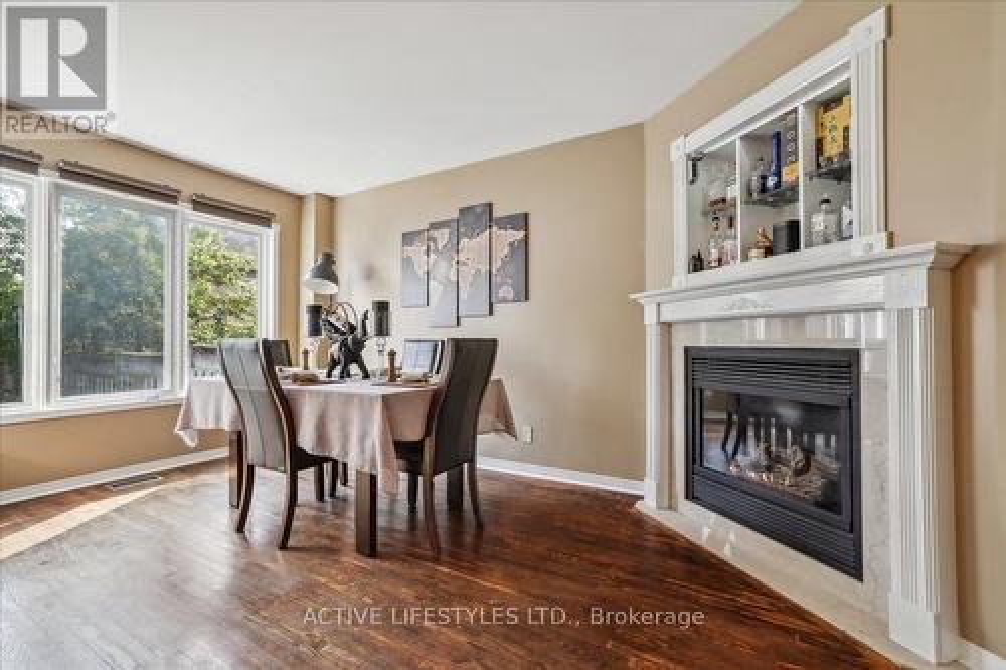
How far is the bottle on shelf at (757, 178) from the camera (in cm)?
249.4
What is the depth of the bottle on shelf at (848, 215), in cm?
203.3
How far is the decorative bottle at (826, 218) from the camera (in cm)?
211.3
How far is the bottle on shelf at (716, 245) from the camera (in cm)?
276.7
